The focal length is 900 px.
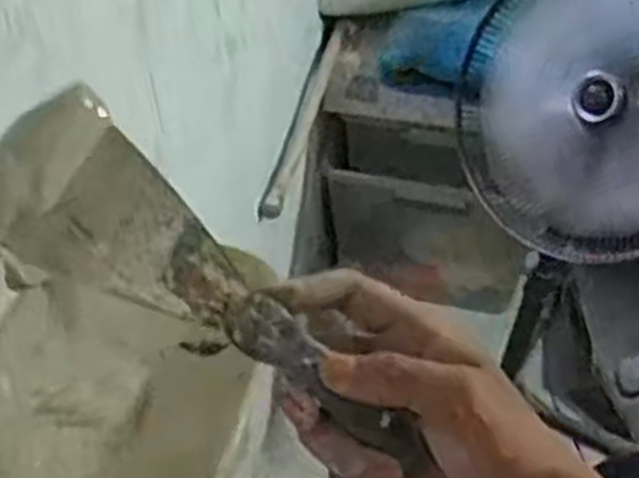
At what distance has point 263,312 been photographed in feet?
1.261

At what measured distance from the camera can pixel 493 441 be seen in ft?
1.183

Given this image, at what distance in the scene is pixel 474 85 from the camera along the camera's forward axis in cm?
134.3

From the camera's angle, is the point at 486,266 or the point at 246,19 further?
the point at 486,266

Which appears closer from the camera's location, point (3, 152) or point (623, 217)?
point (3, 152)

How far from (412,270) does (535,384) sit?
327 millimetres

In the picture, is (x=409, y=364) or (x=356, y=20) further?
(x=356, y=20)

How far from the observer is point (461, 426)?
362 mm

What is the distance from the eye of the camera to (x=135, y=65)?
76.7 cm

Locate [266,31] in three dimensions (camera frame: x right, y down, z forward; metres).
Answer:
(-0.070, -0.275, 1.179)

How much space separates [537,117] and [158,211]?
0.967 meters

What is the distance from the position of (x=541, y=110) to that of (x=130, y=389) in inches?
34.51

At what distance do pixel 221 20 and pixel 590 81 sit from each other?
514 millimetres

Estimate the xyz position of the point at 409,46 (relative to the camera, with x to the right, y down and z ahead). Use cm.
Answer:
(14.5, -30.9, 143.4)

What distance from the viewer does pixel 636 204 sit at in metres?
1.234

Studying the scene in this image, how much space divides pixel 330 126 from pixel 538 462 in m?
1.286

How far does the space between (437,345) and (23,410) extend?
0.272 m

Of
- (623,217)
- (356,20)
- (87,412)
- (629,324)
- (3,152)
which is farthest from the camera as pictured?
(629,324)

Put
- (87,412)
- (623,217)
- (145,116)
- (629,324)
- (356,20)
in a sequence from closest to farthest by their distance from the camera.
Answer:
1. (87,412)
2. (145,116)
3. (623,217)
4. (356,20)
5. (629,324)

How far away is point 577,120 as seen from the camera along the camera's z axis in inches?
48.13

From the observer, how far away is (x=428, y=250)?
1.782 metres

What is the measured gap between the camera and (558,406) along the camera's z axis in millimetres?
1684

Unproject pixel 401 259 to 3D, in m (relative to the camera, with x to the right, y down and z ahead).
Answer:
(0.166, 0.041, 1.825)
